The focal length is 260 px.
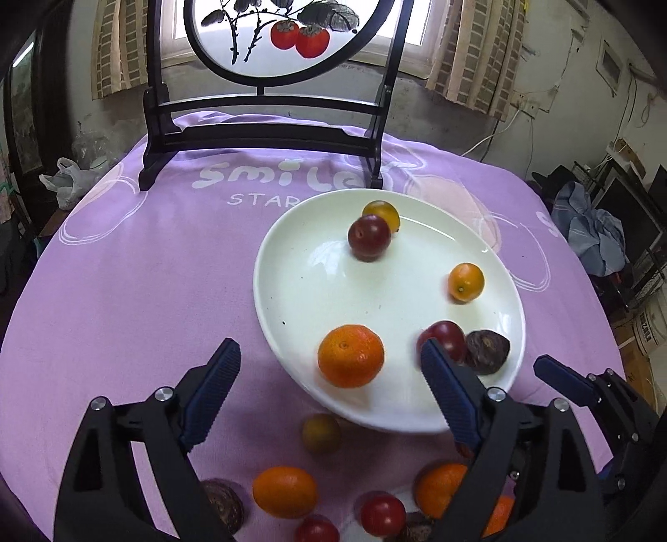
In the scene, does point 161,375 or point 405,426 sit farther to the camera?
point 161,375

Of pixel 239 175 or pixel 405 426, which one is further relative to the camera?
pixel 239 175

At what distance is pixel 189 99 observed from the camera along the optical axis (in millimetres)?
268

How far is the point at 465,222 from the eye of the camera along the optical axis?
0.32 meters

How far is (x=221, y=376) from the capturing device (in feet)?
0.30

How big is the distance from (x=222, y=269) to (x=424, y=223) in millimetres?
226

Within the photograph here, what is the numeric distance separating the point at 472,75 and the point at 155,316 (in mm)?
942

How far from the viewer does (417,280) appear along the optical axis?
24.4 cm

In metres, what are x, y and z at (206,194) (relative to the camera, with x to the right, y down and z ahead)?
(-0.154, -0.100, 0.282)

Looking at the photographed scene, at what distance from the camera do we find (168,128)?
1.007ft

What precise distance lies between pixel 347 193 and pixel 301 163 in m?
0.13

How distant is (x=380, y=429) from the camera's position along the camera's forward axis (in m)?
0.13

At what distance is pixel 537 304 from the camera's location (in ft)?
0.81

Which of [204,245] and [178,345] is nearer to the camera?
[178,345]

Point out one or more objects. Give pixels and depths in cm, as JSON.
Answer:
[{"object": "small yellow-orange fruit", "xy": [382, 213], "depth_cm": 25.3}, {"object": "purple tablecloth", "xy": [145, 271], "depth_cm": 20.5}, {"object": "white plate", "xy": [292, 299], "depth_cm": 20.8}, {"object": "tangerine", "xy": [349, 355], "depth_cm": 15.2}, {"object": "kumquat-looking fruit", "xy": [465, 281], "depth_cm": 21.2}]

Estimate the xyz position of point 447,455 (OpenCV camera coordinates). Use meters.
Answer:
(0.091, 0.139, 0.146)

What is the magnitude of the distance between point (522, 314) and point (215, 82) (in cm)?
109.5

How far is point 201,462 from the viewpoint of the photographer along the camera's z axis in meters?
0.12
